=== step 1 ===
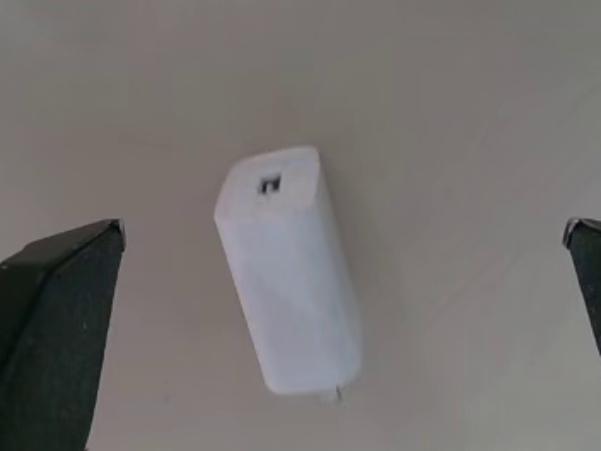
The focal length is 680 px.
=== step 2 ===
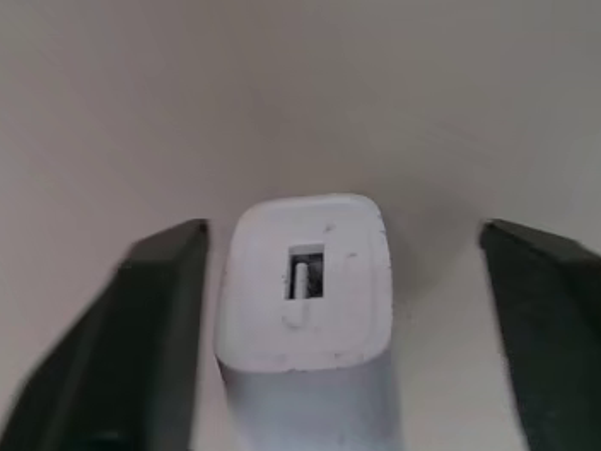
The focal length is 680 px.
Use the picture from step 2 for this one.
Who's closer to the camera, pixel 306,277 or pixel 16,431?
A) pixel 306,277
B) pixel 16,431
B
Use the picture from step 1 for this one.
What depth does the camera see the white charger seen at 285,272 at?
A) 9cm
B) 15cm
B
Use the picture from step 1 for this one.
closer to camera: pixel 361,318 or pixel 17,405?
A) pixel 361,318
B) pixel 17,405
B
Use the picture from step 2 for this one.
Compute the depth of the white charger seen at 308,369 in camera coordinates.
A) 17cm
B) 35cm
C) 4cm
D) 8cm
D
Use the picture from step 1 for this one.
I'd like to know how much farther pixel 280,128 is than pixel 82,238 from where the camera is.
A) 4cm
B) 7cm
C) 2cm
B
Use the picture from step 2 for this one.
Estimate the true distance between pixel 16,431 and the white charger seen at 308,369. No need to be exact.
3cm
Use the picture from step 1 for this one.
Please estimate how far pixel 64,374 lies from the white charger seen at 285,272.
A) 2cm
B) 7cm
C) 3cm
B
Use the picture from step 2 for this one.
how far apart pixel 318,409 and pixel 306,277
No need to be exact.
2cm
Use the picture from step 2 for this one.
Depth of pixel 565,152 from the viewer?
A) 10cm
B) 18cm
A
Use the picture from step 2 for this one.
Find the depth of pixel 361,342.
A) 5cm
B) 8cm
B
